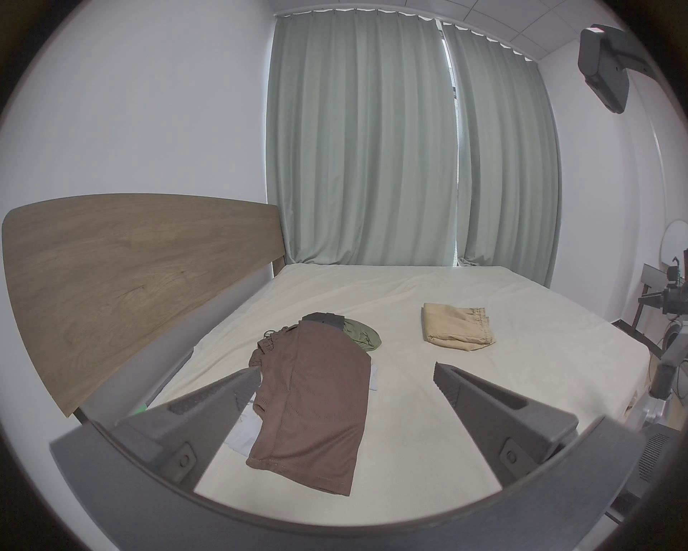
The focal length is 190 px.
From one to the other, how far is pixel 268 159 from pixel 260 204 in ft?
1.52

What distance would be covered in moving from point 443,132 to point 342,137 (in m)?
0.82

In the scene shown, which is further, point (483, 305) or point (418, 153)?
point (418, 153)

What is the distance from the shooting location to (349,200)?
1348 mm

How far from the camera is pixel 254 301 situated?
81.0 centimetres

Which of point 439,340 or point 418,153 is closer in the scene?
point 439,340

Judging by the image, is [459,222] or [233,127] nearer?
[233,127]

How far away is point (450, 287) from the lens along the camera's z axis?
990 mm

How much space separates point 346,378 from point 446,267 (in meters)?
1.36

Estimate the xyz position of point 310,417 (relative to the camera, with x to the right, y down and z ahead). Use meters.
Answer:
(-0.059, 0.253, 0.281)

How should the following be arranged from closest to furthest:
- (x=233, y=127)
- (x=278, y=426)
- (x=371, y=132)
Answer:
(x=278, y=426) < (x=233, y=127) < (x=371, y=132)

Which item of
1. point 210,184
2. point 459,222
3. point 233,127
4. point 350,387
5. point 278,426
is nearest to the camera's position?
point 278,426

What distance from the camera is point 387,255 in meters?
1.49

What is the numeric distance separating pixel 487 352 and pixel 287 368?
580 mm

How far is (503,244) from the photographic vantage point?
139.2cm

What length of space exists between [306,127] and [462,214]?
1409mm

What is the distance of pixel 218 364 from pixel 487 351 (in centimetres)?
79.3

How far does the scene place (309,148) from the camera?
3.976 ft

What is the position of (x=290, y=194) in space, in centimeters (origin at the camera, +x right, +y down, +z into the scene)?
(-40.6, -62.3, 133.1)

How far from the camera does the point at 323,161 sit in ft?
4.09

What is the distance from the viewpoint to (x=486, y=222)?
131.8 cm

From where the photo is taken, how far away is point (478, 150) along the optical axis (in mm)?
1119

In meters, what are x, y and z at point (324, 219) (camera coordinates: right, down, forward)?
(-0.150, -0.432, 1.387)
